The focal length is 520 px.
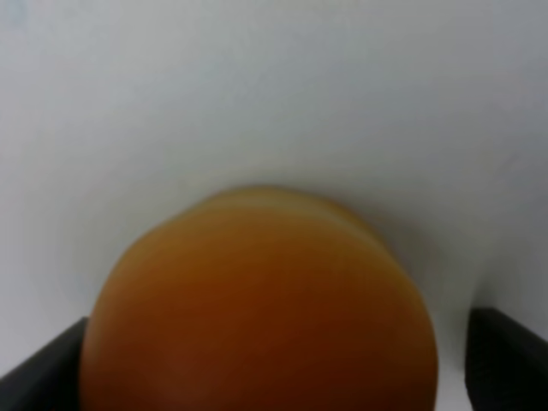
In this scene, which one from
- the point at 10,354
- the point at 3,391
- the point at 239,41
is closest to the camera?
the point at 3,391

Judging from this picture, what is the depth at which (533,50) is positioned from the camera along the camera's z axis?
10.6 centimetres

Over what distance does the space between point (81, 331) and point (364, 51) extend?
8.1cm

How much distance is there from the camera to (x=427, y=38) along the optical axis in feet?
0.342

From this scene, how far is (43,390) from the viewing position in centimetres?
9.1

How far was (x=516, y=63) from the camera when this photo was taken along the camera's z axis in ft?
0.353

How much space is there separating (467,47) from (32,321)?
0.123 m

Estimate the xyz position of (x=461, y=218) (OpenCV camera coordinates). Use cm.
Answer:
(4.3, 0.3, 12.3)

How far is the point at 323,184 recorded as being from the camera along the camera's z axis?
0.118 m

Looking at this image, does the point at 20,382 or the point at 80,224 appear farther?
the point at 80,224

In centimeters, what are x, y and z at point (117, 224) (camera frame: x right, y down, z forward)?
(-3.7, 0.4, 12.3)

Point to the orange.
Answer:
(258, 309)

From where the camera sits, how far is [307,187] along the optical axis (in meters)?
0.118

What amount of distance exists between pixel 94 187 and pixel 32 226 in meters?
0.019

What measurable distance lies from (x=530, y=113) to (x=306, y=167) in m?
0.049

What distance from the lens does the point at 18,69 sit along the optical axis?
0.110 meters

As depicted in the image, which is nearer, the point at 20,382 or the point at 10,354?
the point at 20,382

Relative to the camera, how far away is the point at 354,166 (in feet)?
0.385
